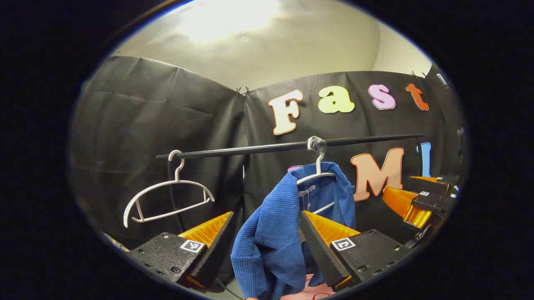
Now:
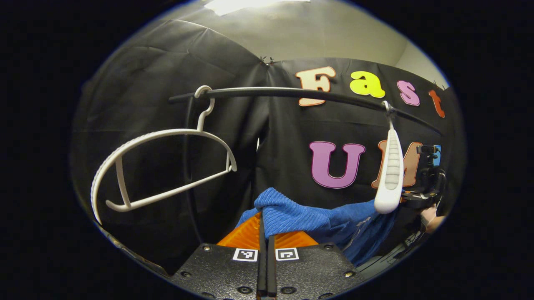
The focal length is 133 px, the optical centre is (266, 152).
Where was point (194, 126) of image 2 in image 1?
[174, 178]
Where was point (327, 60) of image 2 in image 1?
[296, 81]
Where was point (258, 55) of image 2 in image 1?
[234, 87]
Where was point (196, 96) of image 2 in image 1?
[169, 159]
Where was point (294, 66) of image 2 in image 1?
[267, 93]
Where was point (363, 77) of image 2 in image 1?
[331, 93]
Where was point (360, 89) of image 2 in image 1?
[329, 107]
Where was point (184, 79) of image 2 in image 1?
[166, 128]
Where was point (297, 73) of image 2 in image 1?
[269, 101]
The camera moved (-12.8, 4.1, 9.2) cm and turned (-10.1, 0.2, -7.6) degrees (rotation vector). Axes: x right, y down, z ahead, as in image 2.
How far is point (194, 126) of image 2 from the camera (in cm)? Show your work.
Same point in image 1: (174, 178)
Lens distortion: too large to triangulate
Depth ≈ 19.1 cm
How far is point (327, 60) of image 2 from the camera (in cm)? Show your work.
Same point in image 1: (296, 81)
Lens distortion: too large to triangulate
Depth ≈ 68.1 cm
